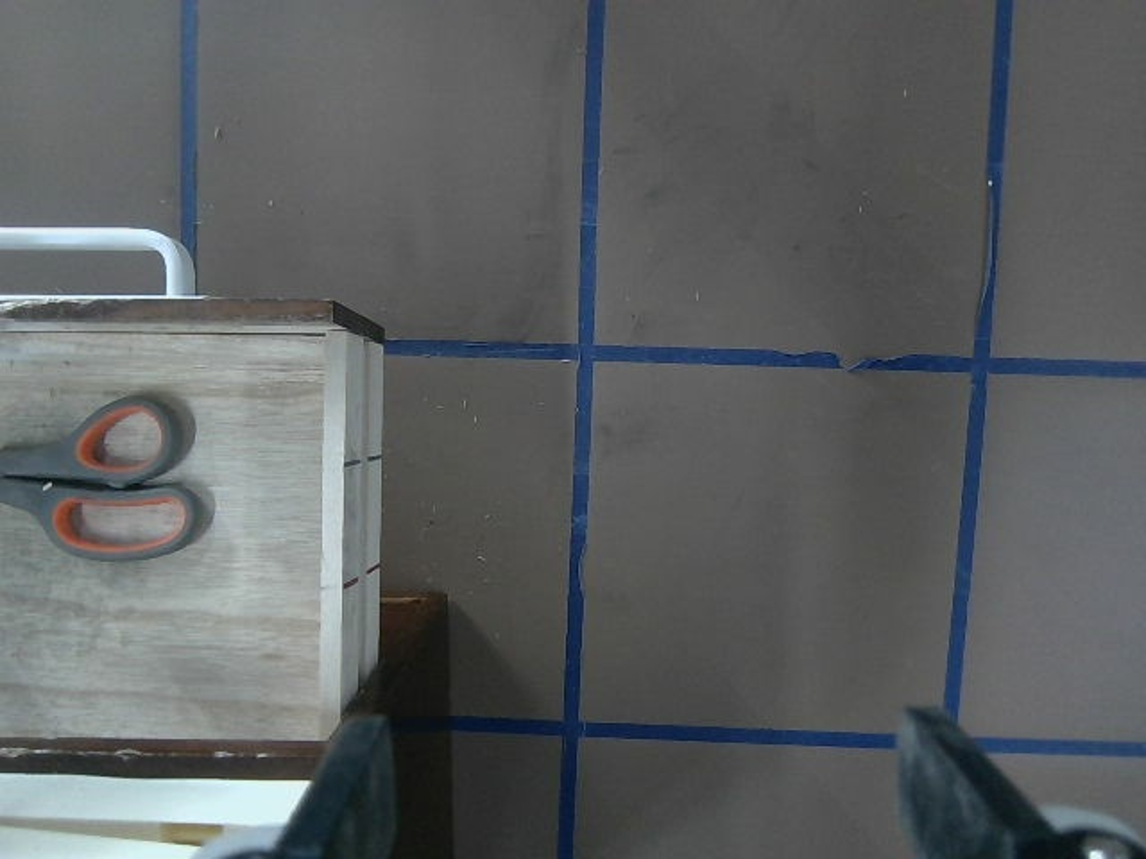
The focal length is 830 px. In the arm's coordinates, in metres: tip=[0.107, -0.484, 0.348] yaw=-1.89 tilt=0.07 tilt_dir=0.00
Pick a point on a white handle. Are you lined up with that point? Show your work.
White handle: at (13, 237)
Where the gripper would land: (614, 502)
Error right in the picture ~ -0.271 m
Error up in the picture ~ 0.144 m
Picture right, in the arm's axes = (cos(yaw), sin(yaw)) = (cos(-1.89), sin(-1.89)) = (-0.314, -0.949)
Picture up, in the arm's axes = (-sin(yaw), cos(yaw)) = (0.949, -0.314)
Move = error right * picture right + error up * picture up = -0.271 * (-0.314, -0.949) + 0.144 * (0.949, -0.314) = (0.222, 0.212) m
Target = tip + move = (0.107, -0.484) + (0.222, 0.212) = (0.329, -0.272) m
Distance to move = sqrt(0.222**2 + 0.212**2) = 0.307 m
Lined up (within 0.02 m)? 0.307 >= 0.02, so no
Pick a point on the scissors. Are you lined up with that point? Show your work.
Scissors: at (77, 482)
Where the gripper would land: (614, 502)
Error right in the picture ~ -0.254 m
Error up in the picture ~ 0.031 m
Picture right, in the arm's axes = (cos(yaw), sin(yaw)) = (cos(-1.89), sin(-1.89)) = (-0.314, -0.949)
Picture up, in the arm's axes = (-sin(yaw), cos(yaw)) = (0.949, -0.314)
Move = error right * picture right + error up * picture up = -0.254 * (-0.314, -0.949) + 0.031 * (0.949, -0.314) = (0.109, 0.231) m
Target = tip + move = (0.107, -0.484) + (0.109, 0.231) = (0.216, -0.253) m
Distance to move = sqrt(0.109**2 + 0.231**2) = 0.255 m
Lined up (within 0.02 m)? 0.255 >= 0.02, so no
